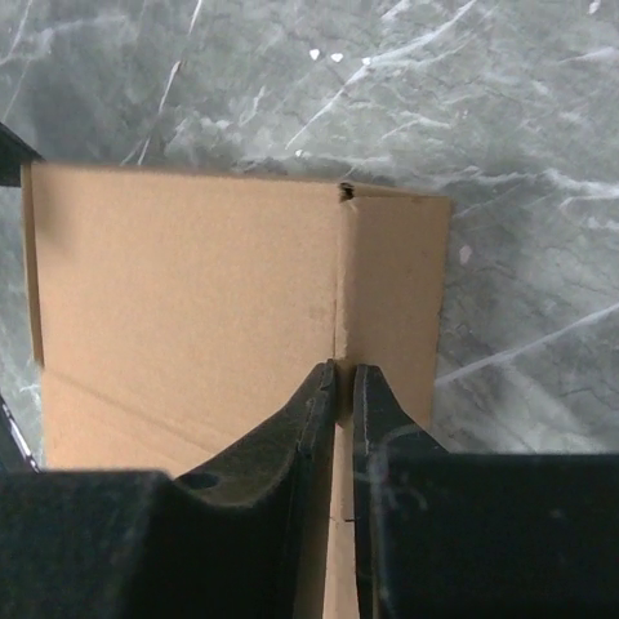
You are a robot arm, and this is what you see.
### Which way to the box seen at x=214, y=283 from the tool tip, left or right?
left

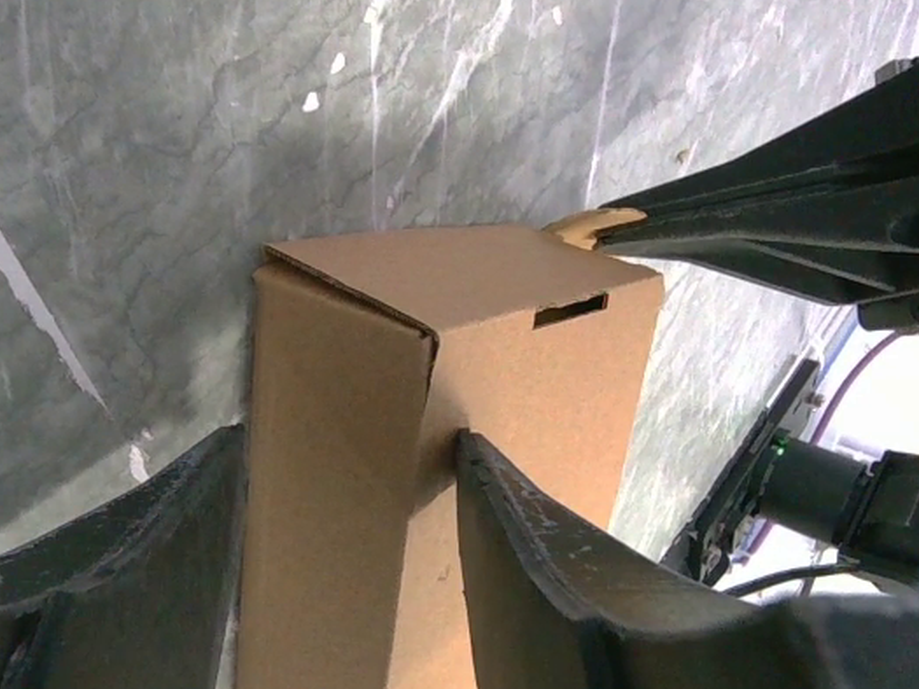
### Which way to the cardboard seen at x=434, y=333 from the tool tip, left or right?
right

